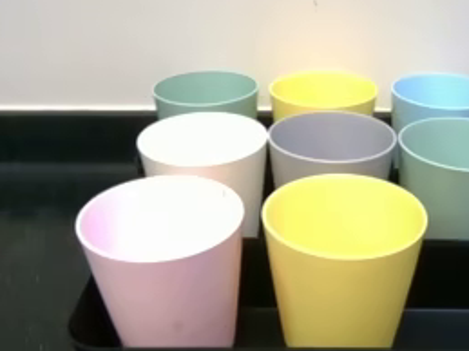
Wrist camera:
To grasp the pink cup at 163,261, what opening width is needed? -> 6.5 centimetres
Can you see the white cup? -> yes
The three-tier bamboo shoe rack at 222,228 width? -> I can't tell, because I don't see any three-tier bamboo shoe rack.
